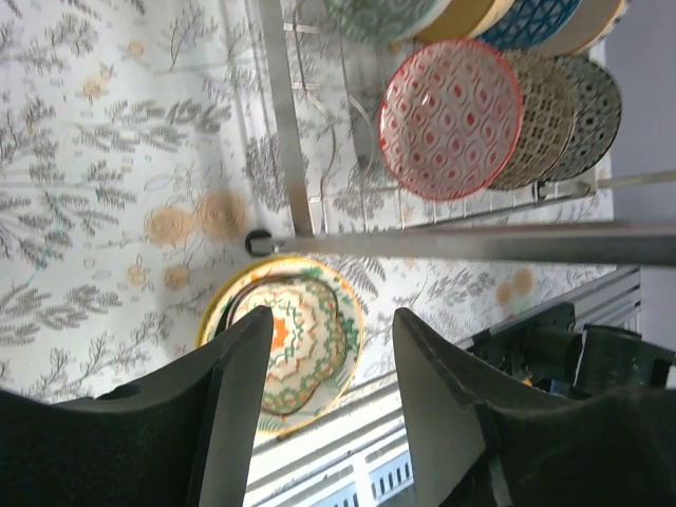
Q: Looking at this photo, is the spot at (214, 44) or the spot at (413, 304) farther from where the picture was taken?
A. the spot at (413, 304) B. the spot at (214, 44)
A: A.
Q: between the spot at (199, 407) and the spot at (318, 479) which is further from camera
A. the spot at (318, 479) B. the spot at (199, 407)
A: A.
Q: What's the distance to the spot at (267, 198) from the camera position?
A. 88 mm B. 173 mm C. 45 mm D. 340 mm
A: D.
